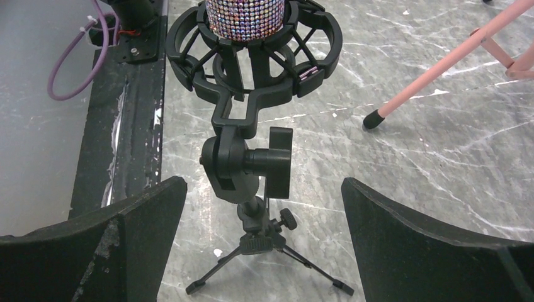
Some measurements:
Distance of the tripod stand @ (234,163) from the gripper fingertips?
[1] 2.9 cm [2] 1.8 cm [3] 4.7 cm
[3] 4.7 cm
